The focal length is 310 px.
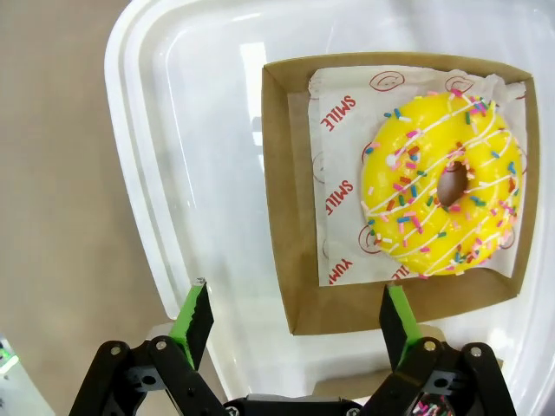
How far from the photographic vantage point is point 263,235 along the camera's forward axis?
169mm

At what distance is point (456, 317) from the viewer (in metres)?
0.180

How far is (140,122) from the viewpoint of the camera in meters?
0.141

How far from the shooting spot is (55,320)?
0.207m

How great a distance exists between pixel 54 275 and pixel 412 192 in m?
0.244

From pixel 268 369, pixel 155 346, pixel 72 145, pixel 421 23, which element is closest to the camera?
pixel 155 346

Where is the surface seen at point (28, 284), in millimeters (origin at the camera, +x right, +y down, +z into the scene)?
(-209, 58, 200)

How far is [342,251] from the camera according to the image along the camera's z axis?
17.1 cm

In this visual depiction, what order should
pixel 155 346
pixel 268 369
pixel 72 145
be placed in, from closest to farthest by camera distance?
pixel 155 346 < pixel 72 145 < pixel 268 369

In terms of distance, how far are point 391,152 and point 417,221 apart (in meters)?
0.033

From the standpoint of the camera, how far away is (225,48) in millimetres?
141

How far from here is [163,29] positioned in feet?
0.429

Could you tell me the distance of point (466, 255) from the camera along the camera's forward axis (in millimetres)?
135

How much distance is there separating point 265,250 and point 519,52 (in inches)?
7.78

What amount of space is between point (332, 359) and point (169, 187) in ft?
0.481

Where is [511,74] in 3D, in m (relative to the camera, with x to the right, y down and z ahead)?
(0.117, -0.071, 0.116)

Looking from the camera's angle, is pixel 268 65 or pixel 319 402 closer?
pixel 319 402

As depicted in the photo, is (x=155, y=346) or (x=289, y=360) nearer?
(x=155, y=346)

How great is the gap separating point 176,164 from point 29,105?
0.130 m

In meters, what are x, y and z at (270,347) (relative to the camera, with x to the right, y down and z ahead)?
(-0.005, 0.084, 0.189)

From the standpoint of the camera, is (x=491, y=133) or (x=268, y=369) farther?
(x=268, y=369)

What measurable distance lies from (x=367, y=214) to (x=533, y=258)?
0.473 ft

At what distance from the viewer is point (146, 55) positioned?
13.5 centimetres
